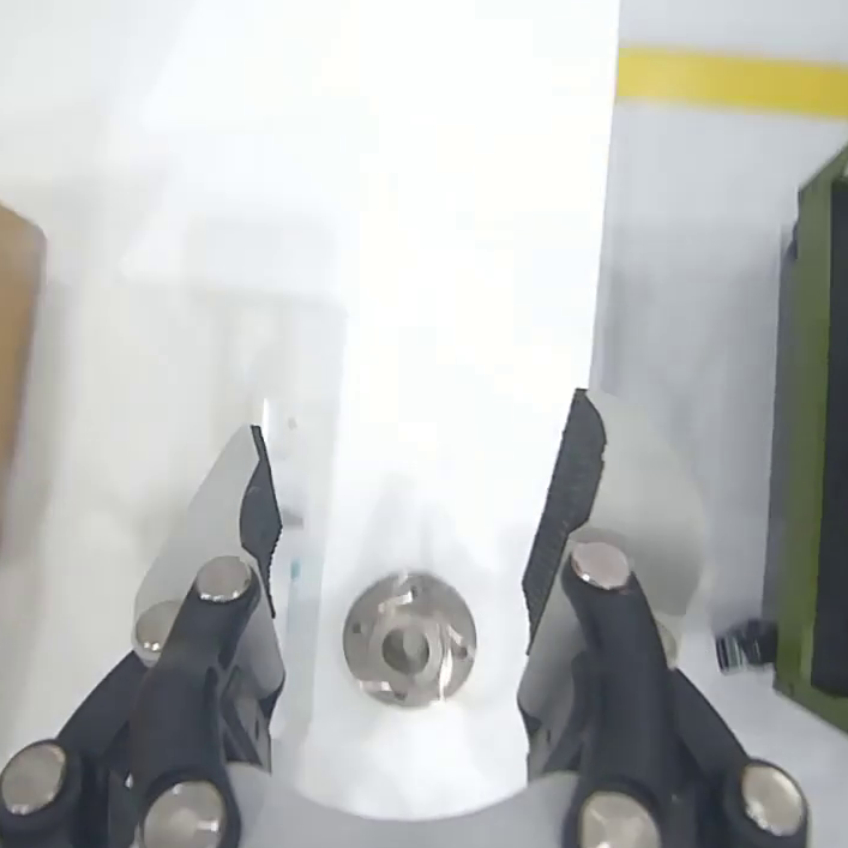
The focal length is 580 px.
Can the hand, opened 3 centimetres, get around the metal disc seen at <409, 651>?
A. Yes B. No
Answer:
B. No
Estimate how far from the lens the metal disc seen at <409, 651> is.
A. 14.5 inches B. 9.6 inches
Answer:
B. 9.6 inches
